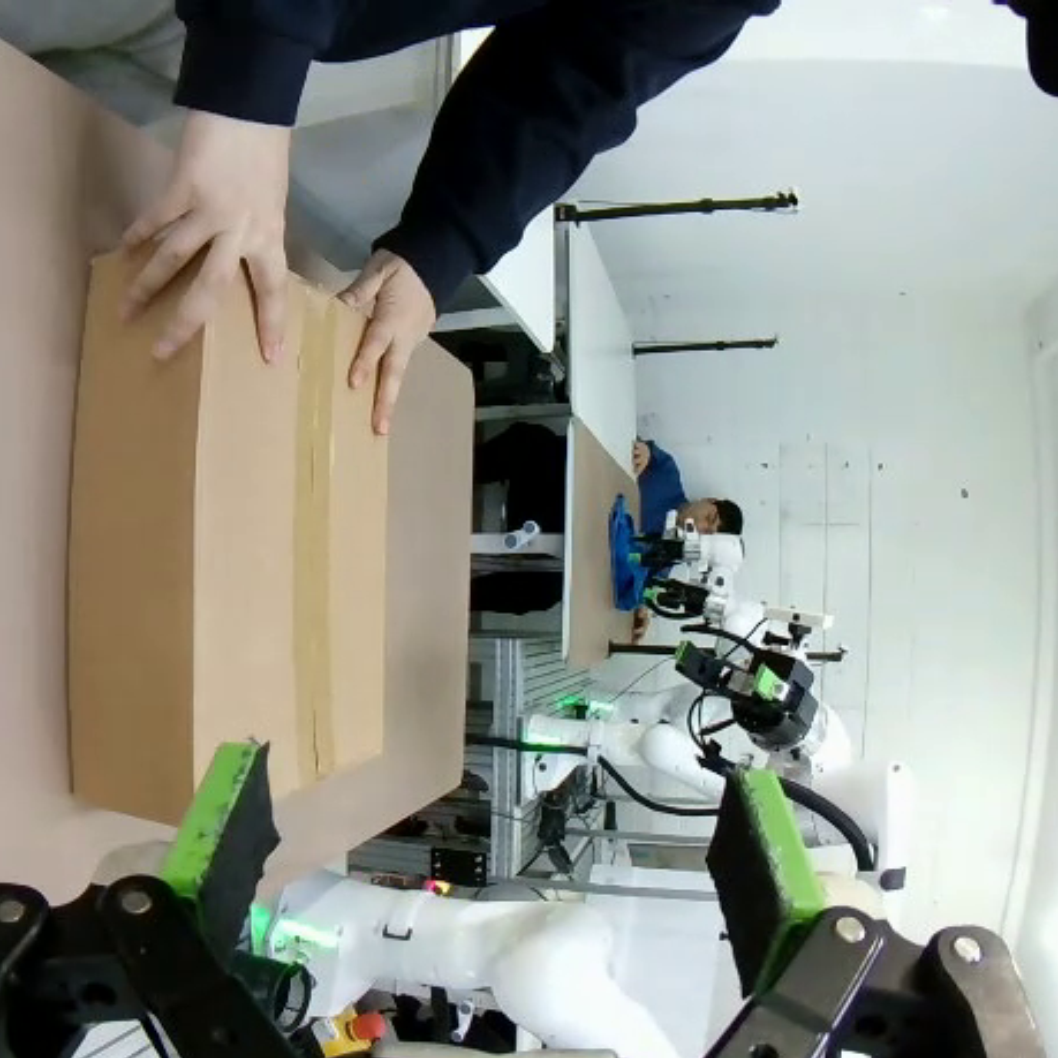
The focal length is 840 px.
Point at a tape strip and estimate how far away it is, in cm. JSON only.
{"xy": [321, 333], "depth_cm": 56.7}
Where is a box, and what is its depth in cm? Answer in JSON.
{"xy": [229, 471], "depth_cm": 47.5}
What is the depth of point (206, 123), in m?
0.41
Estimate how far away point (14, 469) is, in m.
0.44
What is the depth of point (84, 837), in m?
0.49
